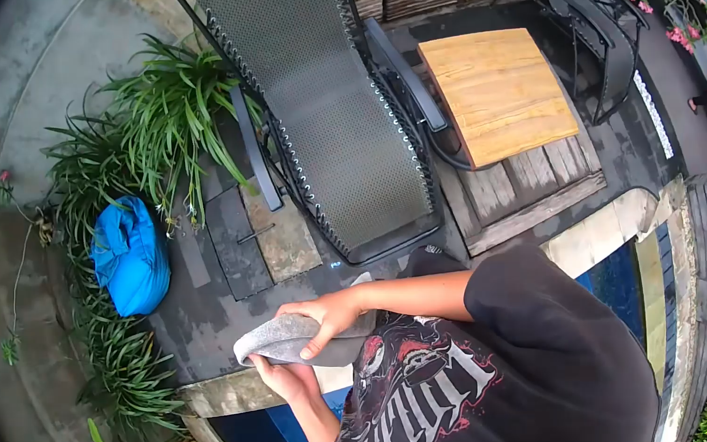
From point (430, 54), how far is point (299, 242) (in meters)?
1.12

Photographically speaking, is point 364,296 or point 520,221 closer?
point 364,296

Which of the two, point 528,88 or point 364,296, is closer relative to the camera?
point 364,296

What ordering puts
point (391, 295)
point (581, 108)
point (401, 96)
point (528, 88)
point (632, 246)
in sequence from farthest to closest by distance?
point (632, 246) → point (581, 108) → point (401, 96) → point (528, 88) → point (391, 295)

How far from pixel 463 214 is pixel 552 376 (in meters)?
1.34

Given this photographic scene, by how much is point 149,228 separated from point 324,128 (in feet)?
4.38

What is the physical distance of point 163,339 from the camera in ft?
5.23

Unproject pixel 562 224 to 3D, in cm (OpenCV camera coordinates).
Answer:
(116.6, 1.2, 131.7)

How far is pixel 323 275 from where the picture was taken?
1.46 meters

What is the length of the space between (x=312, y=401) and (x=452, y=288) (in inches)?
10.67

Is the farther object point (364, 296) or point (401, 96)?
point (401, 96)

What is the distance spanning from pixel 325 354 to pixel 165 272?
1609 millimetres

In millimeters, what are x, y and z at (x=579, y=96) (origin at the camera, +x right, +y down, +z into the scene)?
(1429, -834, 1315)

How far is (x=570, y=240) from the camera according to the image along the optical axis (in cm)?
131.2

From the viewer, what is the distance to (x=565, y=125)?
0.85 m

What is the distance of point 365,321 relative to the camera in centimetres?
50.1

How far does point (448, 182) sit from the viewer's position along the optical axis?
1.40m

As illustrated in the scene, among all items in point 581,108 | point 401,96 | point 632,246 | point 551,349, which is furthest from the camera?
point 632,246

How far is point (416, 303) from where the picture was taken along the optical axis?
0.38m

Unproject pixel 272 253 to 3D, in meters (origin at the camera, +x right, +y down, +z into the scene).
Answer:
(-0.447, 0.177, 1.543)

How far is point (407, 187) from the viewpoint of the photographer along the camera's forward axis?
1.12m

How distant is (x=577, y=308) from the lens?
154mm

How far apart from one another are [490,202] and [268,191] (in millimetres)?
1099
